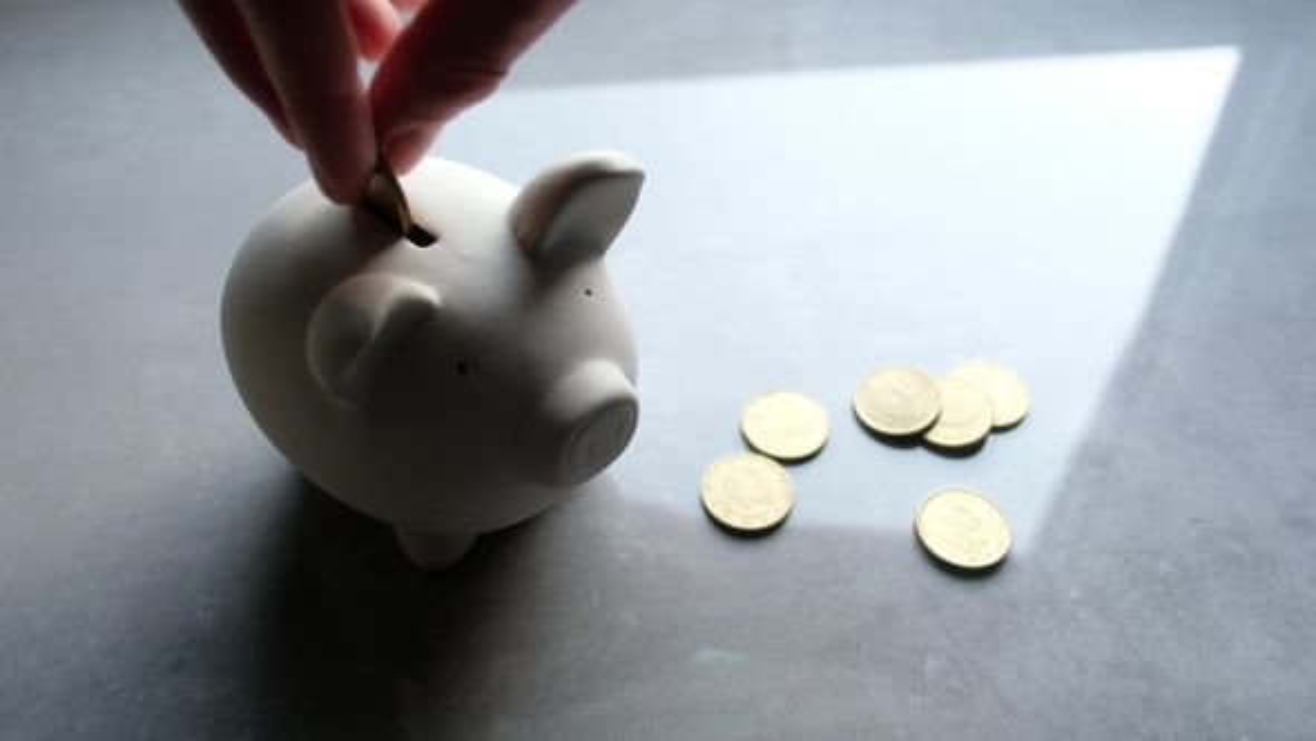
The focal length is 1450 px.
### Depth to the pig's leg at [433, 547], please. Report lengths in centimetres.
35.0

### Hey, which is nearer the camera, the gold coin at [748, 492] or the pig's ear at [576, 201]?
pig's ear

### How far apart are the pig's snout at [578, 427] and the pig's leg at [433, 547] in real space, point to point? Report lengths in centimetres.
6.5

